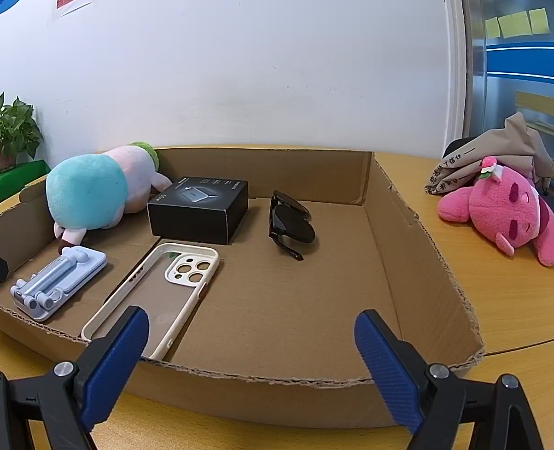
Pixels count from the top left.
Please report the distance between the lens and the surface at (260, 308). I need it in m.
0.227 m

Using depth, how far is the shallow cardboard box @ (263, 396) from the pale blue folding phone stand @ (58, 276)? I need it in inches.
9.0 in

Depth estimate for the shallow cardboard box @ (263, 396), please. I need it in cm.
10.9 cm

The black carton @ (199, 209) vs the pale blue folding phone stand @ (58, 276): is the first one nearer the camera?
no

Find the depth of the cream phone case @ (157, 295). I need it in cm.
23.1 cm

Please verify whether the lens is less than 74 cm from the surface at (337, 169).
yes

